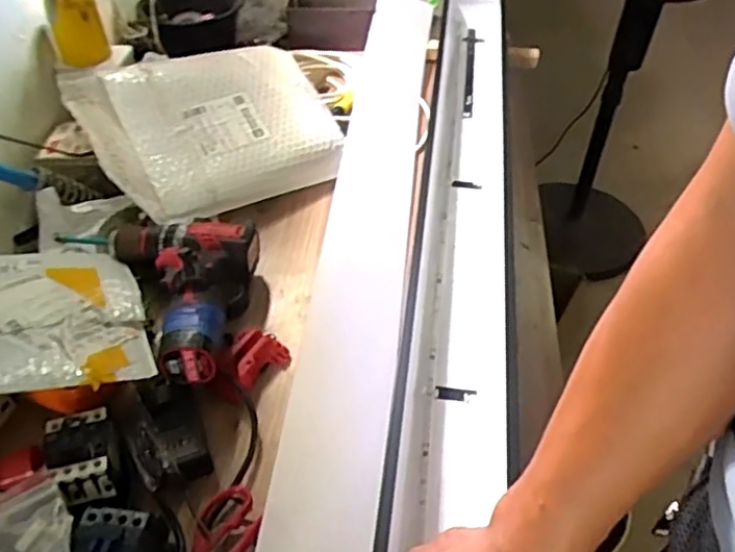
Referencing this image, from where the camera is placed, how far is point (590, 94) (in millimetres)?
1644

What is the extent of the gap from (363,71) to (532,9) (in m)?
0.644

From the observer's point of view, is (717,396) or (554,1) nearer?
(717,396)

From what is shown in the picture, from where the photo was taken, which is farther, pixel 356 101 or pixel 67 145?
pixel 356 101

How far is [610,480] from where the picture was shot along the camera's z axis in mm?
330

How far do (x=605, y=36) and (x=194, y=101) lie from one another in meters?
1.233

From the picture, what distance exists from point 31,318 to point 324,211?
1.197 feet

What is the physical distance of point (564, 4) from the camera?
1.503 metres

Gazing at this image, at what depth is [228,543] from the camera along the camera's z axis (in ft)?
1.642

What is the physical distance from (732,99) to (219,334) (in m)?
0.435

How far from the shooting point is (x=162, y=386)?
0.561 meters

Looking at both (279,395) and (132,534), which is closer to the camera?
(132,534)

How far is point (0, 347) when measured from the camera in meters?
0.518

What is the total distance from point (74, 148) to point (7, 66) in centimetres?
13.1

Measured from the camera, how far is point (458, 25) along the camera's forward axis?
106.6 centimetres

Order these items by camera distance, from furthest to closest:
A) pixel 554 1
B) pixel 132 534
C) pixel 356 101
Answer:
1. pixel 554 1
2. pixel 356 101
3. pixel 132 534

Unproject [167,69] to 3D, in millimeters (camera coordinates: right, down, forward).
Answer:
(-247, -255, 802)

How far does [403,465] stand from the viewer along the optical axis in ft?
1.736

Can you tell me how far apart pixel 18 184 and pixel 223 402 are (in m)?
0.331

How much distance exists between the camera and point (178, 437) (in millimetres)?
547

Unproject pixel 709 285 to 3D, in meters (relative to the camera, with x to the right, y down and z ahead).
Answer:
(0.151, 0.004, 0.287)

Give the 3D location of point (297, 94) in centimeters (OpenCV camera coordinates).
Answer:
(-9.1, -23.5, 84.0)

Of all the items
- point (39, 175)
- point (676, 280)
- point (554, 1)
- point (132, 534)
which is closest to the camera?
point (676, 280)
